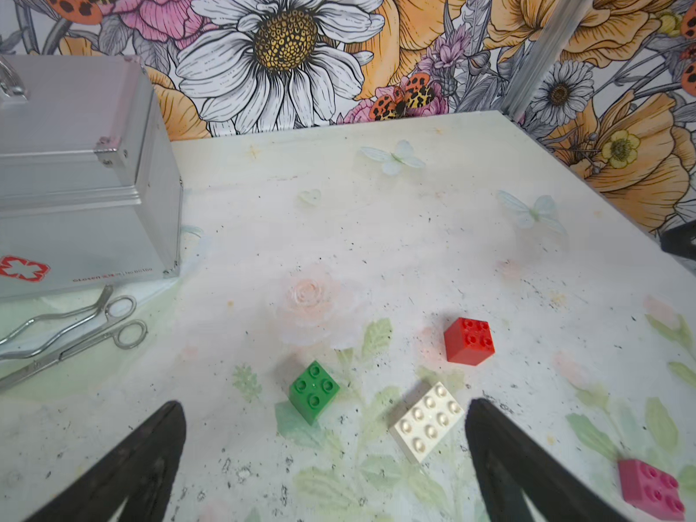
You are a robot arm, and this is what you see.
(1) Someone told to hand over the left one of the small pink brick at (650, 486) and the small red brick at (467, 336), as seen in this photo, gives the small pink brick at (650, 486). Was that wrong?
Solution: yes
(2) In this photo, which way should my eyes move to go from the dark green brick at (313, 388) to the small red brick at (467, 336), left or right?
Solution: right
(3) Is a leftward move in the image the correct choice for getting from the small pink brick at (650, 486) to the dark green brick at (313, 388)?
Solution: yes
